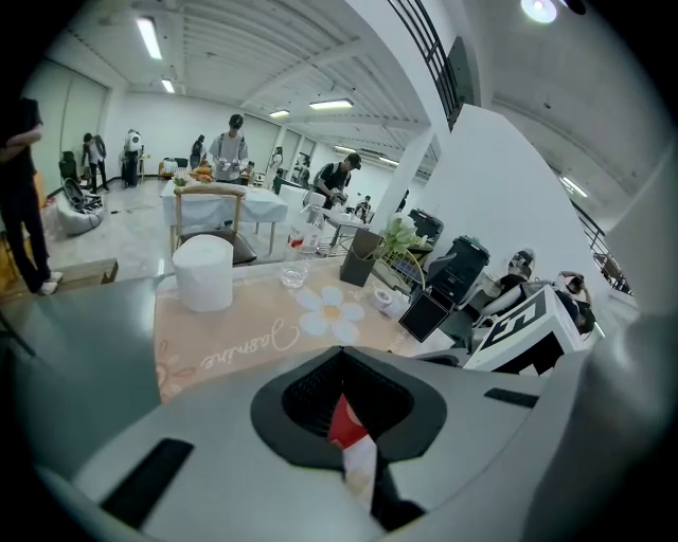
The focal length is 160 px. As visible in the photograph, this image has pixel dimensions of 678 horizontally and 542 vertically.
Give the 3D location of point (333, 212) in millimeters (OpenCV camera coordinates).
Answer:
(-96, -786, 2121)

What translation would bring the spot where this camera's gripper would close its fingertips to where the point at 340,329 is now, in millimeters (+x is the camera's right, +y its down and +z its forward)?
(-7, 75, 216)

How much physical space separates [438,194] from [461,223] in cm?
68.4

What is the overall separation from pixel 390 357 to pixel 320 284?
36.0 cm

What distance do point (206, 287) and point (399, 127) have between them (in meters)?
3.629

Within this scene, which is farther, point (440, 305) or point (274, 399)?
point (440, 305)

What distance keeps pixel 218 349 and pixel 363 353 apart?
23.5cm

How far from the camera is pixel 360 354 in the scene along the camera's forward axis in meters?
0.091

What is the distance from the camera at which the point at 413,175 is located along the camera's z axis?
2174mm

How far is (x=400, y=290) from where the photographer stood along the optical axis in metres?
0.752

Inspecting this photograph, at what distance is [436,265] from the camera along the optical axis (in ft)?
4.274

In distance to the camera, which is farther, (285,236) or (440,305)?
(285,236)

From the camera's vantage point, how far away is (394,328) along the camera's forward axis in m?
0.386

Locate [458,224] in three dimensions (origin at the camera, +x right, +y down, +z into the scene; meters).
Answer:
(2.024, -0.764, 2.331)

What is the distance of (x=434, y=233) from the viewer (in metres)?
2.163

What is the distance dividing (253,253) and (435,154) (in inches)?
146.10

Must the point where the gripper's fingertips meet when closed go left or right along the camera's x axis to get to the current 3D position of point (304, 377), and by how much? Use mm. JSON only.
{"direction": "left", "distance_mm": 25}

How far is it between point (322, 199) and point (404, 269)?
4.522 ft

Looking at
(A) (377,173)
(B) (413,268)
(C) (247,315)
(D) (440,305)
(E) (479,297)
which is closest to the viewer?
(C) (247,315)

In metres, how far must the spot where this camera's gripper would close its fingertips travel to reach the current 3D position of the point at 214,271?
0.236

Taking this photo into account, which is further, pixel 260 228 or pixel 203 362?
pixel 260 228

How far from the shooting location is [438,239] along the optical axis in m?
2.417

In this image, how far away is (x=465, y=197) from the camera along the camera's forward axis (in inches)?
86.64

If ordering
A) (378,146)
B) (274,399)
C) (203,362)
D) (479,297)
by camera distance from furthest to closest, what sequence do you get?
(378,146), (479,297), (203,362), (274,399)

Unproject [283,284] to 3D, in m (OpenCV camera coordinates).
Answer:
(-0.139, 0.037, 0.377)

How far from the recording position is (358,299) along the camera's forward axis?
1.444 feet

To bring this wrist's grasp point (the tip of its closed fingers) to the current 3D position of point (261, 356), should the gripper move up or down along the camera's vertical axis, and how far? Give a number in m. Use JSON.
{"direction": "down", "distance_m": 0.083}
